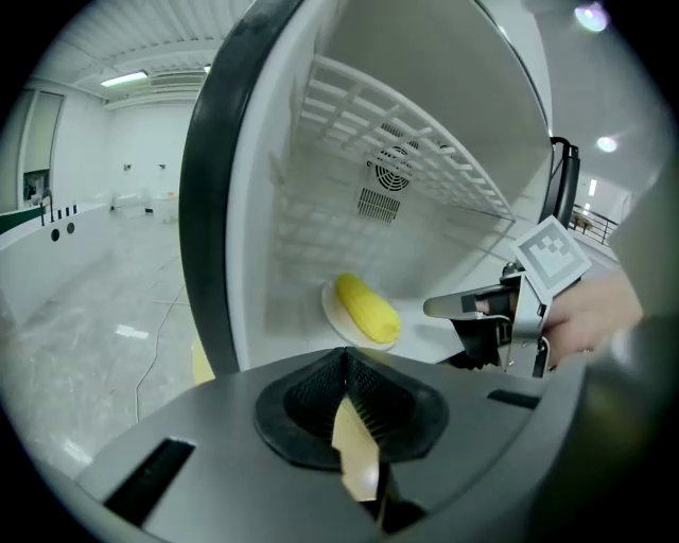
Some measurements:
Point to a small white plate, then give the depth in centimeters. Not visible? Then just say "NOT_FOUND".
<329, 303>, 26.1 centimeters
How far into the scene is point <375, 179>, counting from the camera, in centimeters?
Looking through the camera, point <375, 179> is about 25.9 centimeters away.
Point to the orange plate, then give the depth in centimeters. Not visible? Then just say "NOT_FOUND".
NOT_FOUND
